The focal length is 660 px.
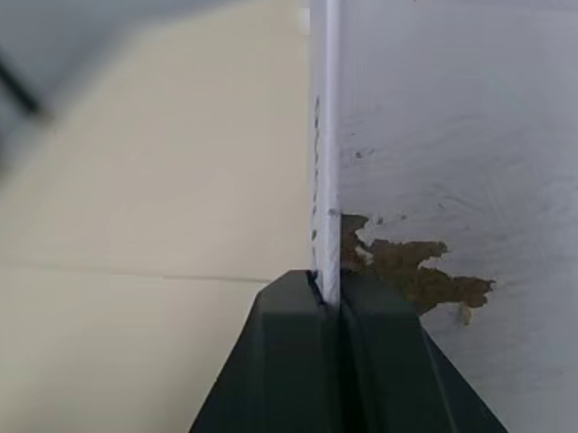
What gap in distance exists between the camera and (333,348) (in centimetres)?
7.5

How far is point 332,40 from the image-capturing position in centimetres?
10.5

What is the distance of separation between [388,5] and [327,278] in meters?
0.06

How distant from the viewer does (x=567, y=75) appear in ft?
0.40

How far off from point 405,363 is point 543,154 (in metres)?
0.06

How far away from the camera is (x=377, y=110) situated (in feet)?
0.37

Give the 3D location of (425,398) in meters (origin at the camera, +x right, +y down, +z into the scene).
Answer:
(0.014, 0.018, 0.065)

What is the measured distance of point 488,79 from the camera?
11.9 cm

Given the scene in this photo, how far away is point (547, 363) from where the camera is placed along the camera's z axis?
4.34 inches

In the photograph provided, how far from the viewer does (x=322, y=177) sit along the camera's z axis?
0.09 metres

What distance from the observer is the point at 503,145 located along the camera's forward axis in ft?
0.38

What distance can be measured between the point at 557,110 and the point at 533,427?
0.06 m

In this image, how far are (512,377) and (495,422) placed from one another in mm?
44

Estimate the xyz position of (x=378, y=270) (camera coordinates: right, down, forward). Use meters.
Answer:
(0.014, 0.009, 0.104)

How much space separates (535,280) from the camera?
0.366ft

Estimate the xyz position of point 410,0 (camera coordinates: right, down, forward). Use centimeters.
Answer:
(2.2, -3.8, 11.9)

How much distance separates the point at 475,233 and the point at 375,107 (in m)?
0.03
